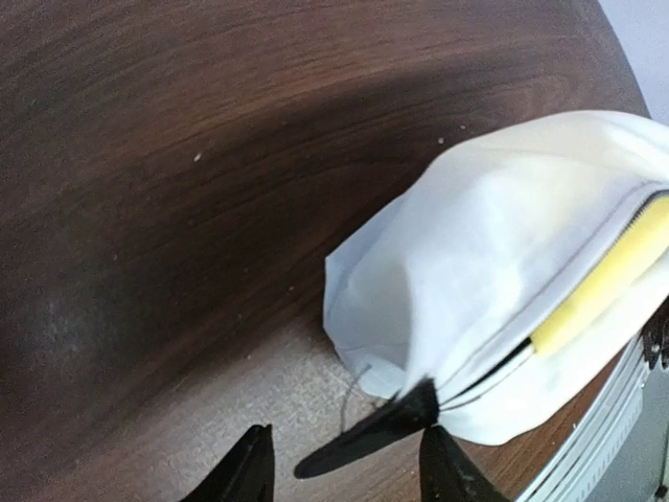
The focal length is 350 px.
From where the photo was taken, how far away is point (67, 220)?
11.6cm

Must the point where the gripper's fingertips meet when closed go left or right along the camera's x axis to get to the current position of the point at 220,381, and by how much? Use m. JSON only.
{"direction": "left", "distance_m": 0.055}

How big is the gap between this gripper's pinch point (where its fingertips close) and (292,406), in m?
0.07

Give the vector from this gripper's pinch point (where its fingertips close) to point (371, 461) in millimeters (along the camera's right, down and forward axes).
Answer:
(14, 54, 75)

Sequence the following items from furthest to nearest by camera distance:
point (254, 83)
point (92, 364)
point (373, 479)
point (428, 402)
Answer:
1. point (373, 479)
2. point (254, 83)
3. point (92, 364)
4. point (428, 402)

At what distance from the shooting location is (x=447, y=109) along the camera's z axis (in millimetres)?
191

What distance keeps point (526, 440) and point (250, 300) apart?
227 millimetres

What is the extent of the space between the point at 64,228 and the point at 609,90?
0.50 metres

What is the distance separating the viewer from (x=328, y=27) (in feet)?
0.53

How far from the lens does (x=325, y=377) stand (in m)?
0.16

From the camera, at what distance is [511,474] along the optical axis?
215 millimetres

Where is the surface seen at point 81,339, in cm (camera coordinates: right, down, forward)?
(-11.1, 3.3, 11.8)

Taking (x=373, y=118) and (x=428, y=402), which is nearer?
(x=428, y=402)

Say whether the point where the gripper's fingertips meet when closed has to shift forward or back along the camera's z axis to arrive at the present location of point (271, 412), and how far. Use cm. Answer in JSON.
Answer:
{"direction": "forward", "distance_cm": 5.6}

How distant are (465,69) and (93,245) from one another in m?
0.23

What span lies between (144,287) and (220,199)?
0.05 metres

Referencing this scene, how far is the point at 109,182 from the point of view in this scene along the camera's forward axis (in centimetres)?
12.4

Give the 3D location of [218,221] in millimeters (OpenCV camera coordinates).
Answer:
(-53, -17, 142)

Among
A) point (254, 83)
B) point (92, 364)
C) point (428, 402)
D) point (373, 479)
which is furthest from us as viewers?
point (373, 479)

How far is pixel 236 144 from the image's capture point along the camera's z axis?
0.476ft

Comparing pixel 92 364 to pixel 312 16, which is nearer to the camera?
pixel 92 364

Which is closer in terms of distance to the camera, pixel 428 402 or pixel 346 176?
pixel 428 402

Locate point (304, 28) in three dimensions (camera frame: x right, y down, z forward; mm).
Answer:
(-20, -122, 157)

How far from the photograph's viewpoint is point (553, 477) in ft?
0.79

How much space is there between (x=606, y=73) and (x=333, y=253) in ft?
1.34

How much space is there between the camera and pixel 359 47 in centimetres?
16.9
